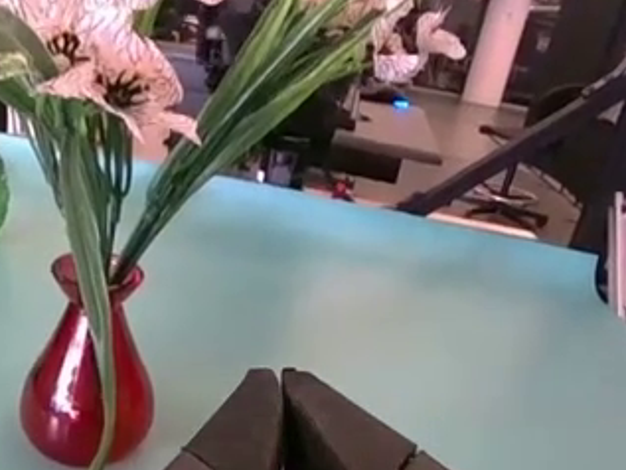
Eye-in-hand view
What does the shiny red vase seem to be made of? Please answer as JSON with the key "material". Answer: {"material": "glass"}
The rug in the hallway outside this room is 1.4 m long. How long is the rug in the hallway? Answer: The hallway rug is 1.4 m long.
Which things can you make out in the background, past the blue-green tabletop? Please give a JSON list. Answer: ["office chair", "white column", "desk"]
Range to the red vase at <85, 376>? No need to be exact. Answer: approx. 30 cm
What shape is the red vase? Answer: It has a rounded, bulging bottom that narrows to a slim neck and flares out at the rim.
